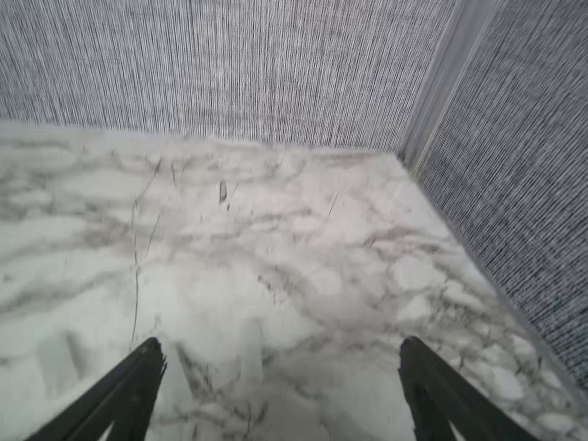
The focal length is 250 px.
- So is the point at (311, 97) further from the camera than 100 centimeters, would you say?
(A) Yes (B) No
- (B)
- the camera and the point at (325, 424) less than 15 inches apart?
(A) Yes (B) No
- (A)
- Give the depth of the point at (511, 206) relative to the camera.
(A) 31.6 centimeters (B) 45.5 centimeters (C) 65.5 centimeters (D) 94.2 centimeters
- (A)
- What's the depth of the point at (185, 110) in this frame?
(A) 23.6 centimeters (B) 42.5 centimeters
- (B)
